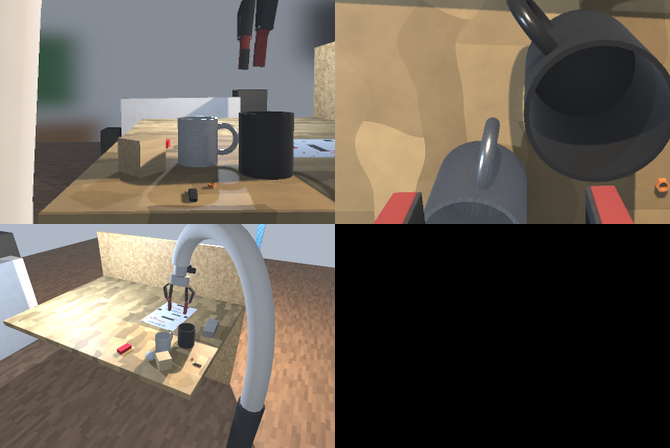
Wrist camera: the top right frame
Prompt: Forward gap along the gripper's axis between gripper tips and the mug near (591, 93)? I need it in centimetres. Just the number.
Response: 16.0

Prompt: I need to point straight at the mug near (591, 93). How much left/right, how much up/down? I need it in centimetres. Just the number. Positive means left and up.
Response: -5.8, +0.2

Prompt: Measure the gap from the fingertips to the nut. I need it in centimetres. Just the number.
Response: 22.0

